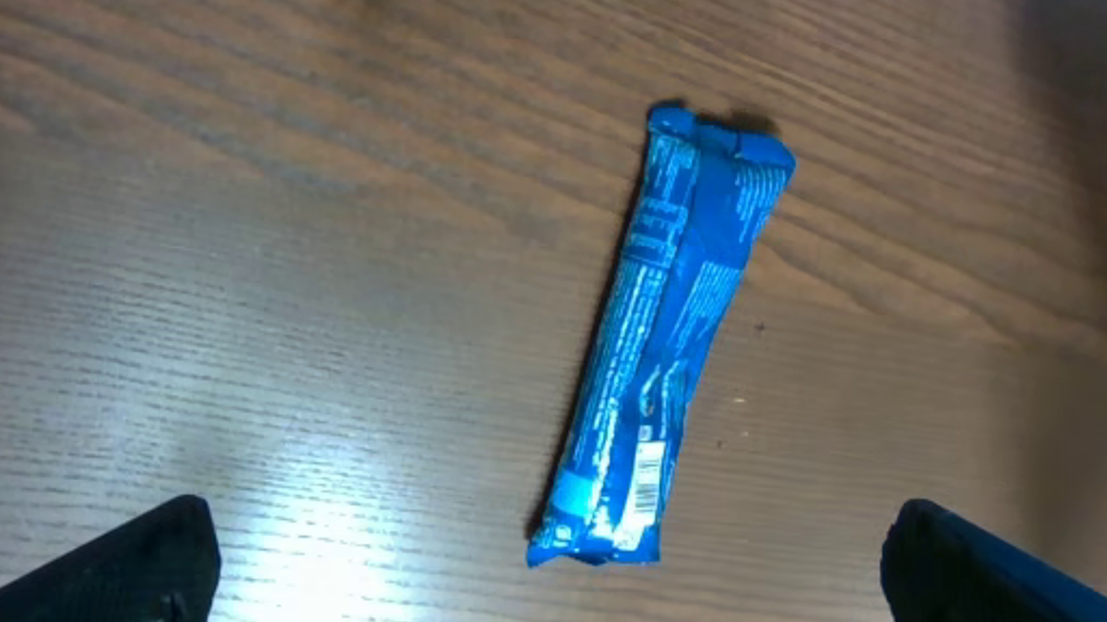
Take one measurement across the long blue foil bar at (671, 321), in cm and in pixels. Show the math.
Actual size ≈ 18.7 cm
Endpoints: (604, 560), (726, 128)
Apparent size = sqrt((726 - 604)^2 + (560 - 128)^2) = 449 px
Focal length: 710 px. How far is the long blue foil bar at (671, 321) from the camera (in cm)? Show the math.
Distance from the camera = focal length * actual size / apparent size = 710 * 18.7 / 449 = 29.6 cm
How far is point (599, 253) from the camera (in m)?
0.29
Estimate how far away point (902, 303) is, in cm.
34.1
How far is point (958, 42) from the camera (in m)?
0.32
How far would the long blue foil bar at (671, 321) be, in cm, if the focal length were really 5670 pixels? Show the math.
Distance from the camera = focal length * actual size / apparent size = 5670 * 18.7 / 449 = 236.1 cm
